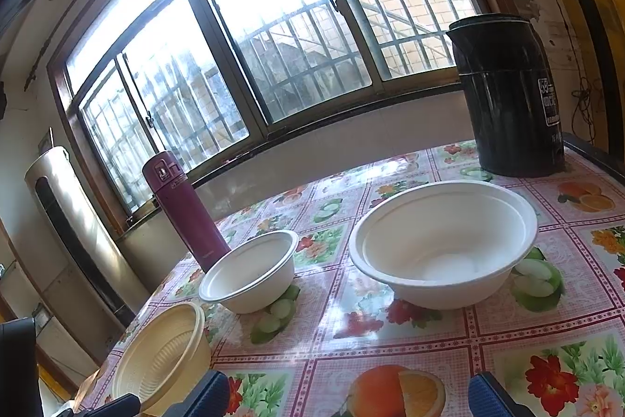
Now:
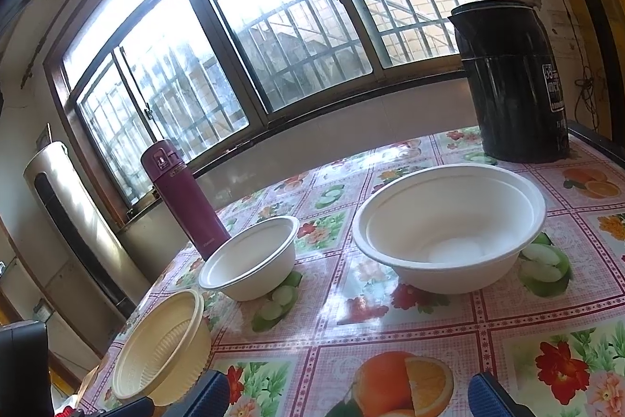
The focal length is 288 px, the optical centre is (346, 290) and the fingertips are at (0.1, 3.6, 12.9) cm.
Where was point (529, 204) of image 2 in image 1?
[522, 221]
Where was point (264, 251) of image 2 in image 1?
[264, 265]
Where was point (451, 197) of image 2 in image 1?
[446, 213]
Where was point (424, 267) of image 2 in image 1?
[418, 285]
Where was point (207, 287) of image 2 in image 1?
[207, 300]
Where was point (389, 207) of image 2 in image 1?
[386, 223]
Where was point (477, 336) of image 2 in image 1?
[469, 350]
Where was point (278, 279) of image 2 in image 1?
[277, 293]
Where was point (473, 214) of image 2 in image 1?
[467, 230]
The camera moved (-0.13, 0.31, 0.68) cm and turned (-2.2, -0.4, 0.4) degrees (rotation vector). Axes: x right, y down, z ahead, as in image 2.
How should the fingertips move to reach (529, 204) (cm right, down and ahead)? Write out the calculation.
Match in image 1: (522, 221)
Lens distortion: too large to triangulate
Estimated depth: about 17.7 cm
Right of the camera: about 13.7 cm
Down from the camera: about -6.4 cm
Offset = (right, down, depth) - fingertips = (13.7, -6.4, 17.7) - (0.1, 3.6, 12.9) = (13.6, -10.0, 4.8) cm
Between the fingers? no
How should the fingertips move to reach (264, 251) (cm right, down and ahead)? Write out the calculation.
Match in image 1: (264, 265)
Lens distortion: small
Without the rotation = (264, 265) rotated by (2.2, 0.4, -0.4) degrees = (266, 254)
Shift in y = 254 - 251 = 3 px, too small to triangulate
Estimated depth: about 35.0 cm
Right of the camera: about -10.3 cm
Down from the camera: about -4.9 cm
Offset = (right, down, depth) - fingertips = (-10.3, -4.9, 35.0) - (0.1, 3.6, 12.9) = (-10.4, -8.5, 22.1) cm
Between the fingers? no
